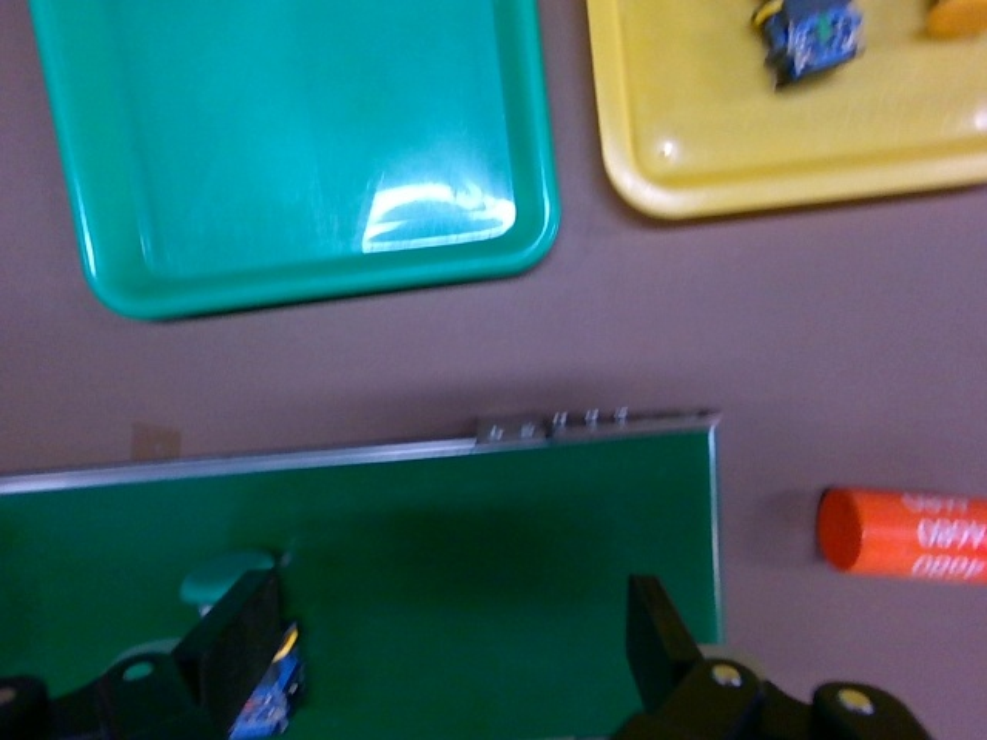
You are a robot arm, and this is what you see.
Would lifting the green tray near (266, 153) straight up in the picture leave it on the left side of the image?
yes
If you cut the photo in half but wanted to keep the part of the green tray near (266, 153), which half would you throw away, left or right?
right
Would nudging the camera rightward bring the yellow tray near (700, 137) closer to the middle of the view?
yes
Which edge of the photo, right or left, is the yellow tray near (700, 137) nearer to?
right
